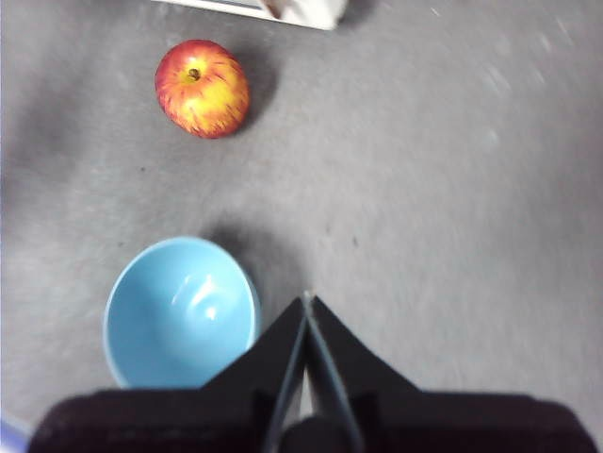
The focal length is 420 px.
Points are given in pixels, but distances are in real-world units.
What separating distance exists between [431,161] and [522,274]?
0.344 ft

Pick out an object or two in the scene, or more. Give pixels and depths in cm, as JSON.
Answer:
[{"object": "apple", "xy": [203, 87], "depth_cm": 33.2}, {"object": "worktop", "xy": [453, 189], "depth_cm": 32.5}, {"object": "bowl", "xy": [179, 316], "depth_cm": 36.7}]

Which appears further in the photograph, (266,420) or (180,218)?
(180,218)

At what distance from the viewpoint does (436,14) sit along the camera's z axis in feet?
1.16

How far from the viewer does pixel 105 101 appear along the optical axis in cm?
43.5

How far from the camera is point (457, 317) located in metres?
0.31

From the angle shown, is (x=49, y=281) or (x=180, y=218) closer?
(x=180, y=218)

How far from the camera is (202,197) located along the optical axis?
386mm

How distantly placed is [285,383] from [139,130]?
389 millimetres

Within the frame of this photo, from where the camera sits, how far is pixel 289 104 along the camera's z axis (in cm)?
37.7

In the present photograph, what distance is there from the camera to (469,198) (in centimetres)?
32.0

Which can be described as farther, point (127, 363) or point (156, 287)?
point (156, 287)

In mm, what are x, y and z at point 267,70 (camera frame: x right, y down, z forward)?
(-38, -142, 390)

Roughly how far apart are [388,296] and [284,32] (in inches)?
10.05

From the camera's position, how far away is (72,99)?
1.468ft

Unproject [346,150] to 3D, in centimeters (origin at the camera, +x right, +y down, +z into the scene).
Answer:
(3.1, -6.2, 35.5)

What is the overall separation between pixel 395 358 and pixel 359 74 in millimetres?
233

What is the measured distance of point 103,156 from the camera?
0.42 meters
